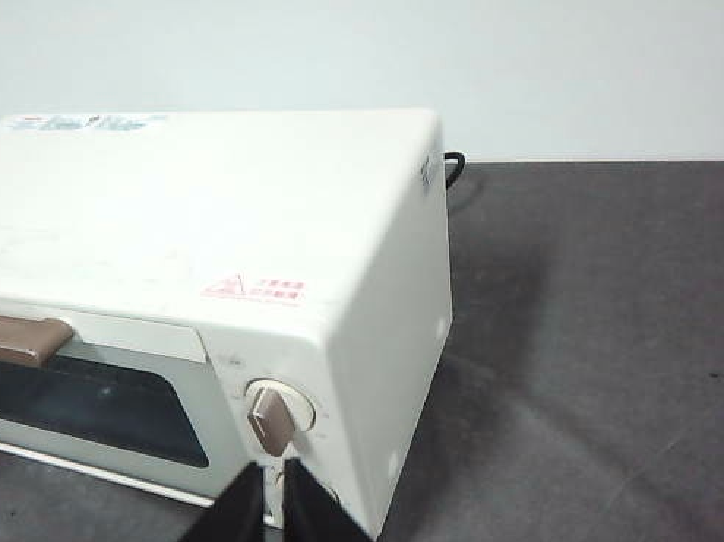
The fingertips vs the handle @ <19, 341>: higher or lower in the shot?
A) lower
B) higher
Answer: A
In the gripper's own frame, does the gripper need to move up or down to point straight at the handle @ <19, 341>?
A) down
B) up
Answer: A
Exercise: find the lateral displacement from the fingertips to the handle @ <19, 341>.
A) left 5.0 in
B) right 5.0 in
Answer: A
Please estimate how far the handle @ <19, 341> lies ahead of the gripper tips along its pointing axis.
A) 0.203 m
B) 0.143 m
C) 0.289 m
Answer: A
